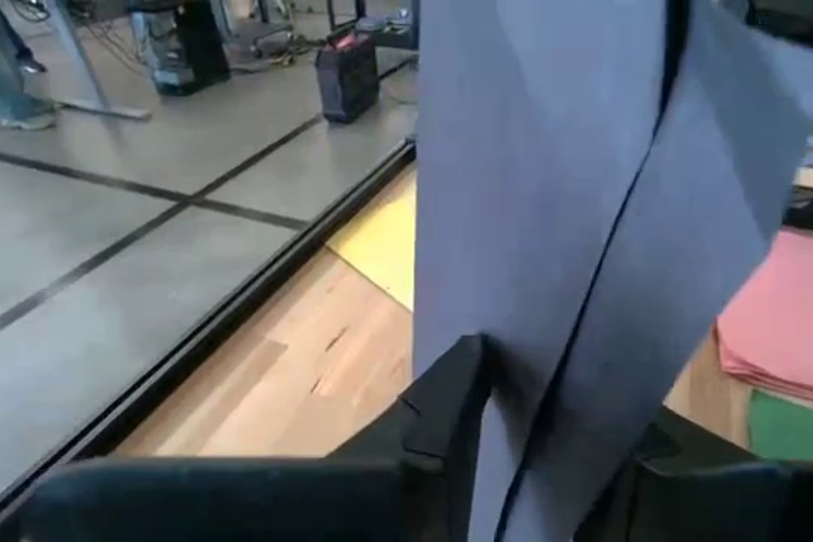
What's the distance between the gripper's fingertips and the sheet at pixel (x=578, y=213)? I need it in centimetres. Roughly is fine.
about 5 cm
